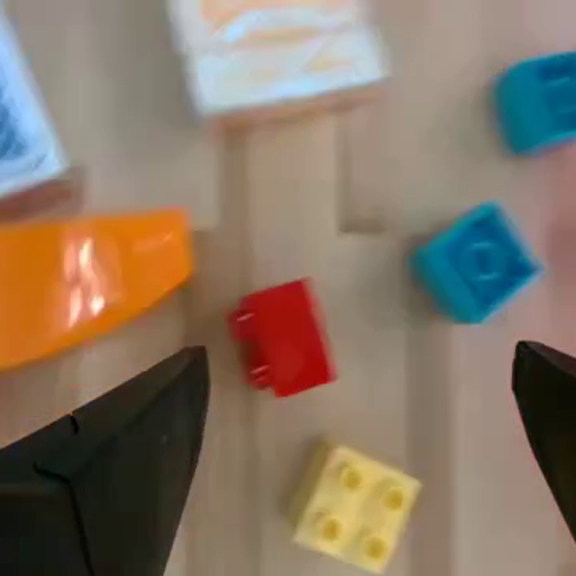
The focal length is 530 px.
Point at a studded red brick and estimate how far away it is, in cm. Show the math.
Pixel: (282, 338)
Endpoints: (265, 290), (297, 392)
Span in pixels = sqrt((297 - 265)**2 + (392 - 290)**2) = 107 px
Real span ~ 3.2 cm
Depth = focal length * real span / span in pixels = 530 * 3.2 / 107 = 15.9 cm
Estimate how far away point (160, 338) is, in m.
0.177
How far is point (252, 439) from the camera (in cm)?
18.3
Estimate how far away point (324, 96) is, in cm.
18.0
